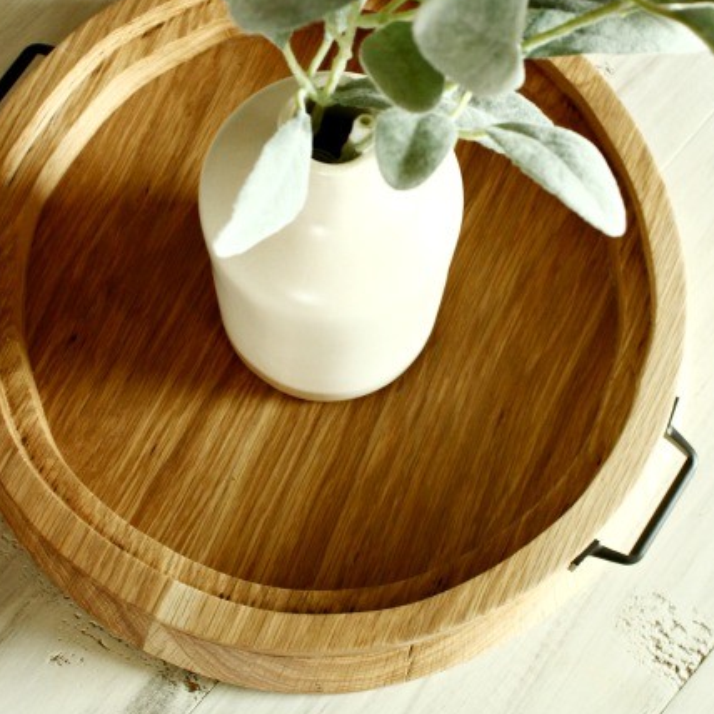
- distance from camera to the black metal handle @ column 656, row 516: 110cm
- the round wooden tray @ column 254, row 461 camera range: 110cm
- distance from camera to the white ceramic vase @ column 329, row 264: 97cm
